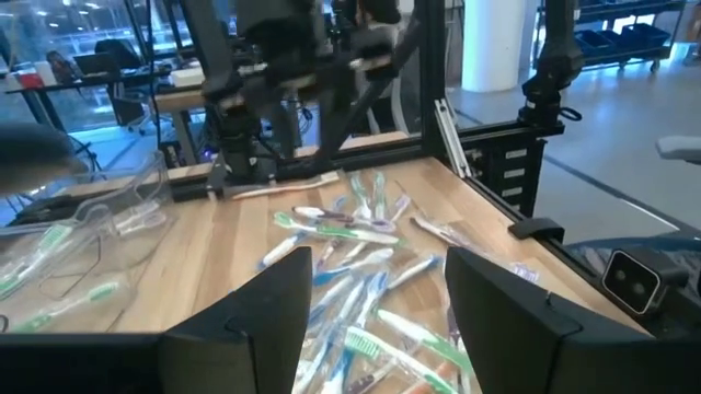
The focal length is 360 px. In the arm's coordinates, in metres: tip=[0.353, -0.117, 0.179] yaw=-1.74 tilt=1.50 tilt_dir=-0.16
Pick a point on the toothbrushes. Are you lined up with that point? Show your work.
Toothbrushes: at (362, 263)
Going straight down, the gripper lands: below the image
Offset right in the image ≈ -0.020 m
Offset up in the image ≈ 0.235 m
Image right, in the arm's axes = (cos(yaw), sin(yaw)) = (cos(-1.74), sin(-1.74)) = (-0.168, -0.986)
Image up, in the arm's axes = (-sin(yaw), cos(yaw)) = (0.986, -0.168)
Move = offset right × image right + offset up × image up = -0.020 × (-0.168, -0.986) + 0.235 × (0.986, -0.168) = (0.235, -0.020) m
Goal = tip + move = (0.353, -0.117) + (0.235, -0.020) = (0.588, -0.137) m
Distance to move = √(0.235² + (-0.020)²) = 0.236 m
Lined up (within 0.02 m)? 0.236 ≥ 0.02, so no
